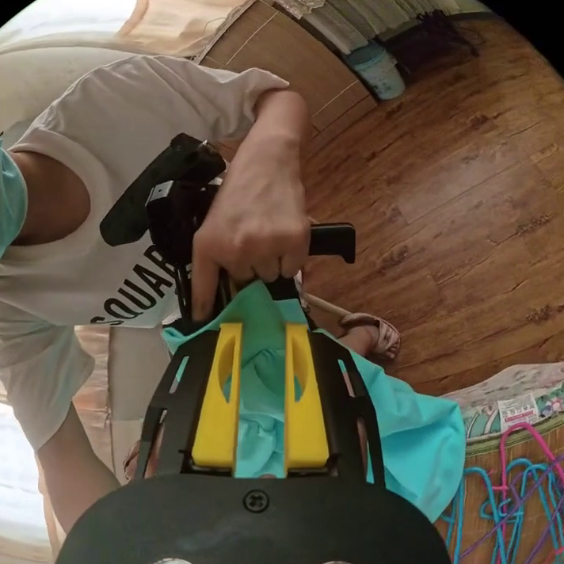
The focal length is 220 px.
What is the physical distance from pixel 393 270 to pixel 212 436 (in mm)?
921

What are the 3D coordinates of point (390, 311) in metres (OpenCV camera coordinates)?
(0.418, 0.098, 0.801)

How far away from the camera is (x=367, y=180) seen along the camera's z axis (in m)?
1.031

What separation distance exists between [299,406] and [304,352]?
0.029 meters

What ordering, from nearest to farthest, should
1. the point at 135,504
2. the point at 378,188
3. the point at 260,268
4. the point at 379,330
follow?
the point at 135,504
the point at 260,268
the point at 379,330
the point at 378,188

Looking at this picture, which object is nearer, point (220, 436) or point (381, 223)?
point (220, 436)

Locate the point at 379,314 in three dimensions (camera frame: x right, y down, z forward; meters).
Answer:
(0.382, 0.114, 0.822)

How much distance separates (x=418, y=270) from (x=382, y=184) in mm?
459

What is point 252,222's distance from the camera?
5.69 inches

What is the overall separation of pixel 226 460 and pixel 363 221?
1074 mm

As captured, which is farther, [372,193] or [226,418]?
[372,193]

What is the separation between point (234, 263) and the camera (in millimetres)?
144

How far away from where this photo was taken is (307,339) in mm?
102

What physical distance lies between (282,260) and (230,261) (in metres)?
0.038

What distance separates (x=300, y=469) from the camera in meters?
0.050

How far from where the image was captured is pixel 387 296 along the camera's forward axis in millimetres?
827

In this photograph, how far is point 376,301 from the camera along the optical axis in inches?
33.38

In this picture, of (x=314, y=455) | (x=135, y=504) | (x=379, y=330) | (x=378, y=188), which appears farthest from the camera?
(x=378, y=188)

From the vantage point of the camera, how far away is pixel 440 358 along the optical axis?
0.636 metres

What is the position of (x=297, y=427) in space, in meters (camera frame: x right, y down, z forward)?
(0.006, 0.046, 0.061)

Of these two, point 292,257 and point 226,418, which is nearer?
point 226,418

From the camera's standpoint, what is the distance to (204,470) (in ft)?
0.154
